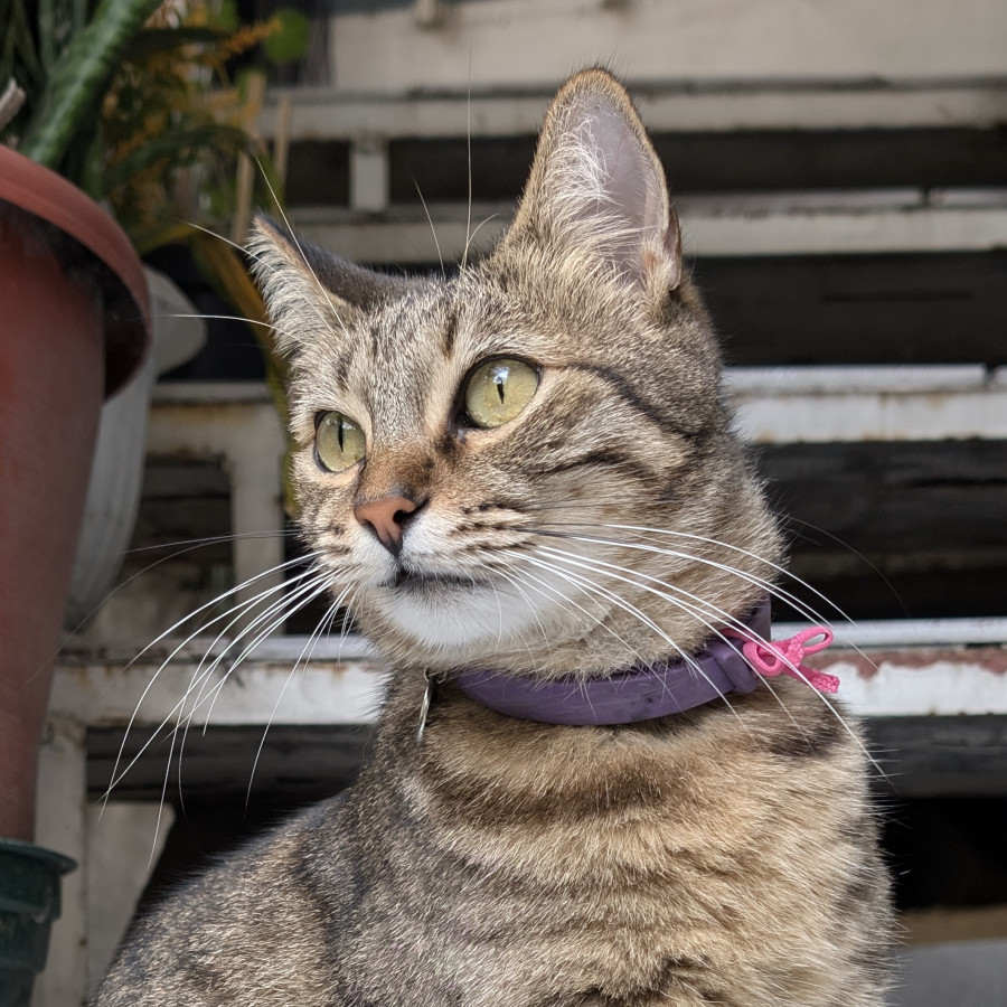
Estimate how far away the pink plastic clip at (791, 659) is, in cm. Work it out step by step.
Opposite edges: (742, 644), (830, 644)
True size ≈ 2.4 cm
Size in the image = 830 - 742 = 88 px
Focal length ≈ 2580 px
Depth = focal length * true size / size in the image = 2580 * 2.4 / 88 = 70.4 cm
